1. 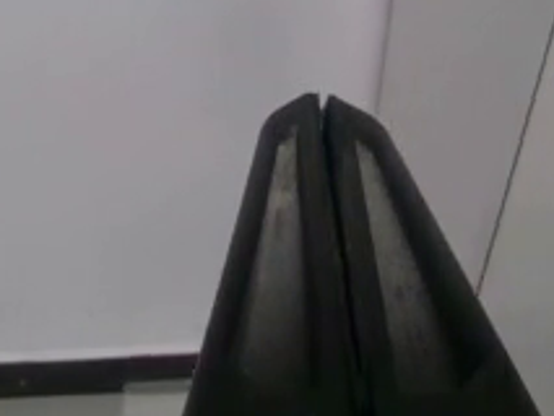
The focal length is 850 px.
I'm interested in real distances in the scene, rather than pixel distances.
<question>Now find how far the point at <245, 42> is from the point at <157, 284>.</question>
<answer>0.307 m</answer>
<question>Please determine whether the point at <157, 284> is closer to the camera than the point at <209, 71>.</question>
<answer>Nope</answer>
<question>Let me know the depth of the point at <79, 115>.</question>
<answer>0.707 m</answer>
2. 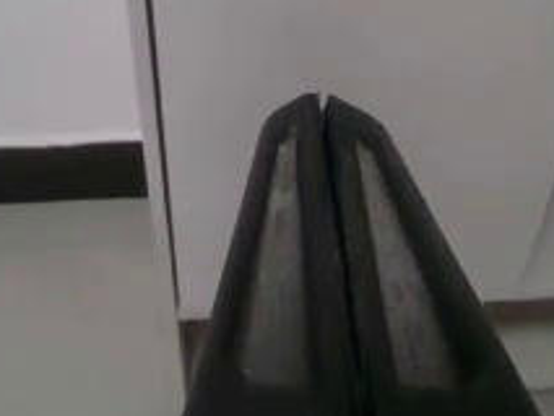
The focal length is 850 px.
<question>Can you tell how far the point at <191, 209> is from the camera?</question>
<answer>0.480 m</answer>
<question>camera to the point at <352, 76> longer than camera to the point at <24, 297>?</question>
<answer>Nope</answer>
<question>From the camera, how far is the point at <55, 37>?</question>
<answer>0.692 m</answer>
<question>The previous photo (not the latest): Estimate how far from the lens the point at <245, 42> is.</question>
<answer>0.667 m</answer>
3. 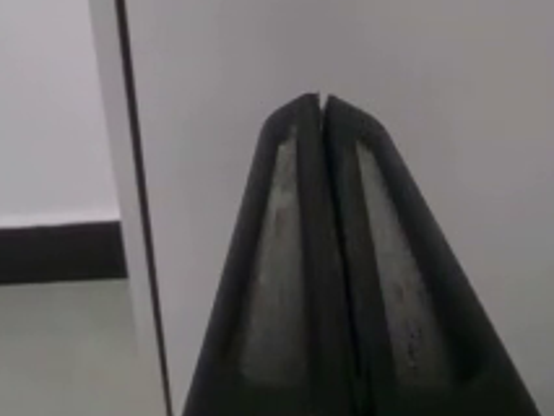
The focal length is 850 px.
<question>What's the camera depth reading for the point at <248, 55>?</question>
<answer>0.278 m</answer>
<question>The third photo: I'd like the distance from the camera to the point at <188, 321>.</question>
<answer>0.371 m</answer>
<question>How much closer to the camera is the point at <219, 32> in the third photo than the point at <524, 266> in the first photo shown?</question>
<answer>0.198 m</answer>
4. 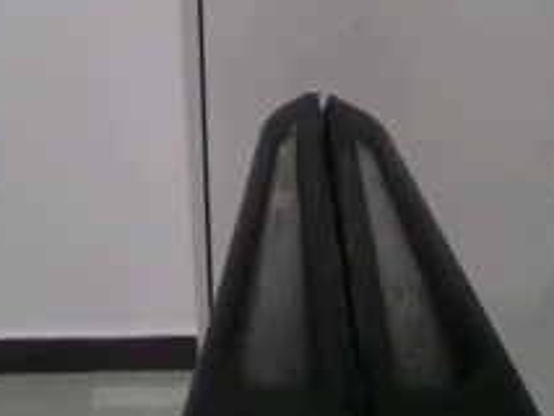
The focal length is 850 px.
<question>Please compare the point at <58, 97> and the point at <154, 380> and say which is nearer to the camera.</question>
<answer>The point at <58, 97></answer>
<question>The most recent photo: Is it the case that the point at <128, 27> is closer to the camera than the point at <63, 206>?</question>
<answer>Yep</answer>
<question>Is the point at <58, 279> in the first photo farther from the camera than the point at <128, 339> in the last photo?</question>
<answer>Nope</answer>
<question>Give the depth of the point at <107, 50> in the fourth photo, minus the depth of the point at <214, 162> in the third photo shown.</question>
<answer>0.420 m</answer>
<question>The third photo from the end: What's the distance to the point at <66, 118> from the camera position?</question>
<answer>0.747 m</answer>
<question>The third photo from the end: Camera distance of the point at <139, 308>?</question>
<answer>0.730 m</answer>
